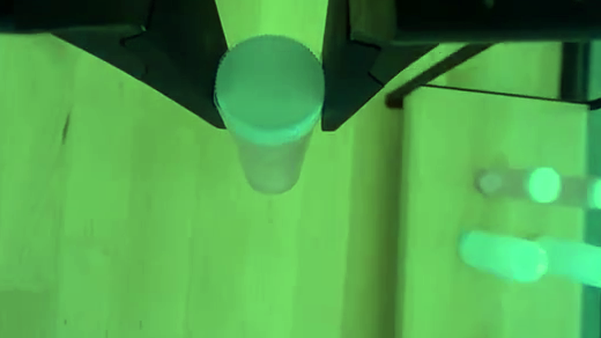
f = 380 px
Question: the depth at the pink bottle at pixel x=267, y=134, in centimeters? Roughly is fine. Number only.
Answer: 8

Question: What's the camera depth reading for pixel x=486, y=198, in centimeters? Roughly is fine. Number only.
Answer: 33

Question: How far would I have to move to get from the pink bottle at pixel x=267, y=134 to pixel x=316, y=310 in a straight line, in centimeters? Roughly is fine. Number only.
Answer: 29

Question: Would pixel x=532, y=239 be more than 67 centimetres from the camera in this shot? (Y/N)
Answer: N

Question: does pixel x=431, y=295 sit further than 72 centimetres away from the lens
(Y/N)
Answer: N

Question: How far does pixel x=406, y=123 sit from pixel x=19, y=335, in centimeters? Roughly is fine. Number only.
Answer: 35

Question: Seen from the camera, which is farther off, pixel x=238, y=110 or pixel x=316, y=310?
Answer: pixel x=316, y=310

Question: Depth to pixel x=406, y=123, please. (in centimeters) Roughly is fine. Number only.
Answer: 32

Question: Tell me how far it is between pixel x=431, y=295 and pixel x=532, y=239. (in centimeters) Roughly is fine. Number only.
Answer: 12

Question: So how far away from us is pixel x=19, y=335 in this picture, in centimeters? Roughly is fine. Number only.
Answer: 28

